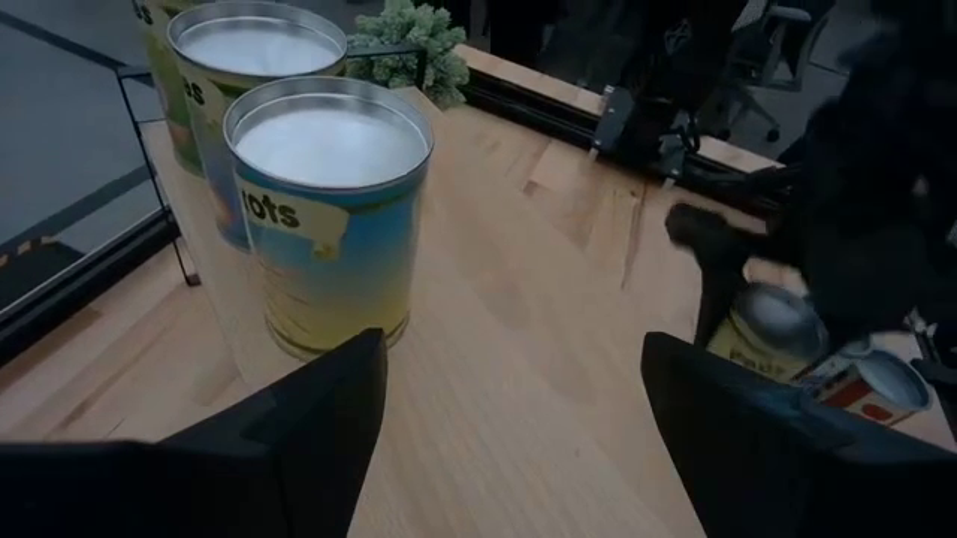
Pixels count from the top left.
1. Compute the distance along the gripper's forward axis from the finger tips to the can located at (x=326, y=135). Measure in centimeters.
7.5
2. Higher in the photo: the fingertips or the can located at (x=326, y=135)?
the can located at (x=326, y=135)
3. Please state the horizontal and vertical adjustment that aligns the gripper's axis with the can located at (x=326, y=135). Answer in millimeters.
left: 64, then up: 43
